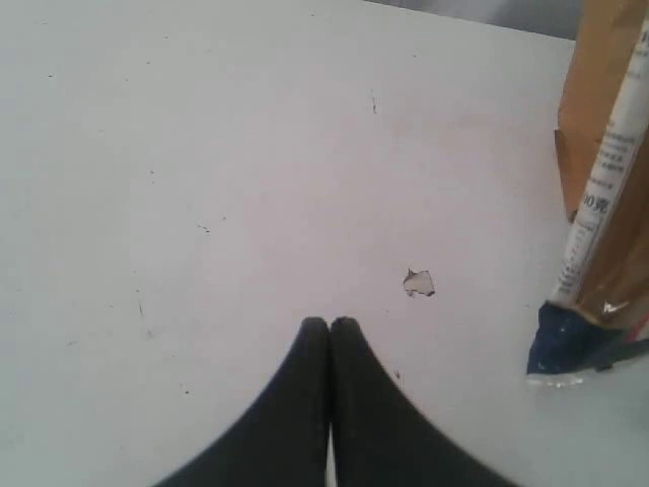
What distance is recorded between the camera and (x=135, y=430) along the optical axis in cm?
22.6

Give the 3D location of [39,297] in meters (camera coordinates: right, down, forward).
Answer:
(-0.150, 0.040, 0.265)

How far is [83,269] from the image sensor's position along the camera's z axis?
28.3 cm

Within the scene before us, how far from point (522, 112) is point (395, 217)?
0.780 feet

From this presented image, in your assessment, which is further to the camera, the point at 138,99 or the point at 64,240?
the point at 138,99

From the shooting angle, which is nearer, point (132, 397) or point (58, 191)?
point (132, 397)

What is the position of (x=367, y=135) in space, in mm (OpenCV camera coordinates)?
(38, -74, 432)

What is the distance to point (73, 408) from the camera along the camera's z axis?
229mm

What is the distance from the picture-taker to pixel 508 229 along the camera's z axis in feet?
1.23

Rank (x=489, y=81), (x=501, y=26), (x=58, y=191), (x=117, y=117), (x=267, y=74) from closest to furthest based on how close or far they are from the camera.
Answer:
(x=58, y=191), (x=117, y=117), (x=267, y=74), (x=489, y=81), (x=501, y=26)

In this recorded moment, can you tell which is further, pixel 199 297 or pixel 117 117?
pixel 117 117

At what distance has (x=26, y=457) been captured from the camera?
0.694ft

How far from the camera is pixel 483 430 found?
0.25m

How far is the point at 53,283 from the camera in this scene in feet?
0.90

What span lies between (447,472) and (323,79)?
0.46m

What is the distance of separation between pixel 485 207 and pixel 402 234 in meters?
0.08

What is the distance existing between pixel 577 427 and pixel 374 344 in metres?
0.11

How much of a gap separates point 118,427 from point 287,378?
0.575ft

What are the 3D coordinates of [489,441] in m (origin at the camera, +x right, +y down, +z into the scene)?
(0.082, 0.110, 0.250)

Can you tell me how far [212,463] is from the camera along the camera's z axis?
0.208 ft

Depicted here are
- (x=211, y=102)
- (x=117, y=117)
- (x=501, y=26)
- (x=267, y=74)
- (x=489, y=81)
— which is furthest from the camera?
(x=501, y=26)

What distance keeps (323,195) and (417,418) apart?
0.960 ft

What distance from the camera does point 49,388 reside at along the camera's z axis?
23.4cm
